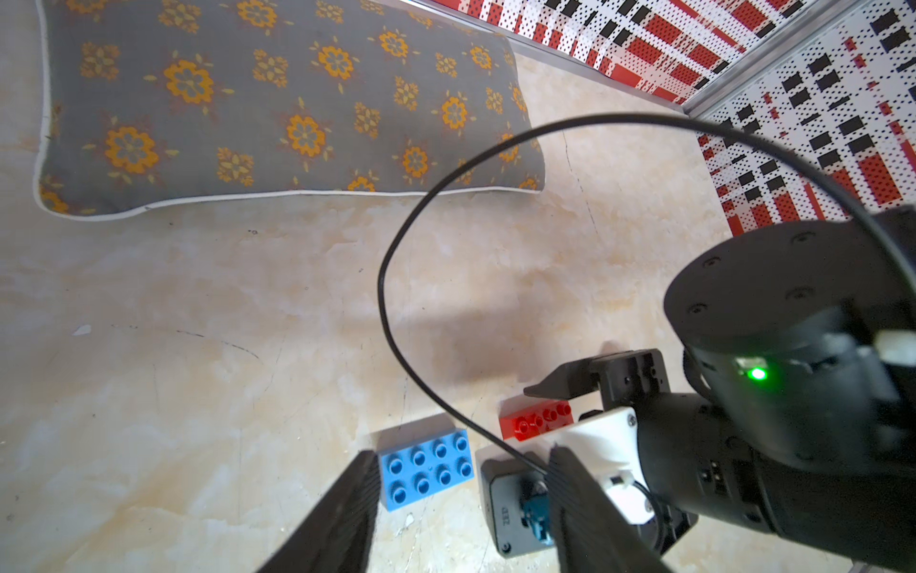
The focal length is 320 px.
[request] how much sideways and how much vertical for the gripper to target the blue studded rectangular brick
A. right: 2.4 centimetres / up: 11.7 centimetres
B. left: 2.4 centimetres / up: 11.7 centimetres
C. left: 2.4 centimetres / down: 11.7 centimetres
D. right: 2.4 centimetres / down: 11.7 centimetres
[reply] C
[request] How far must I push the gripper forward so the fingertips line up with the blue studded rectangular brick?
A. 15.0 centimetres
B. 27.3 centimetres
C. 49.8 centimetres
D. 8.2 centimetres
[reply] D
